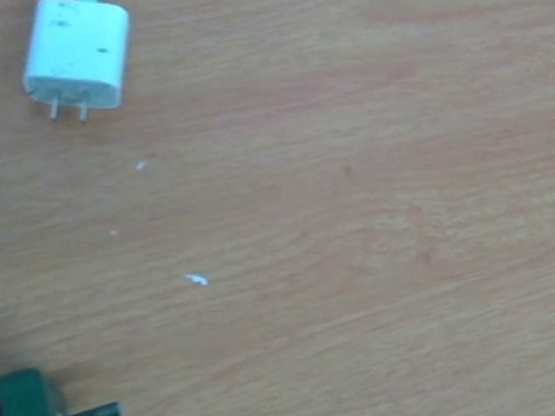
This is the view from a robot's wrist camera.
- From the white charger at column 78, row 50, is the gripper toward the left or right edge of the image?
- right
- gripper goes 20 inches forward, fingertips past the white charger? (Y/N)
- Y
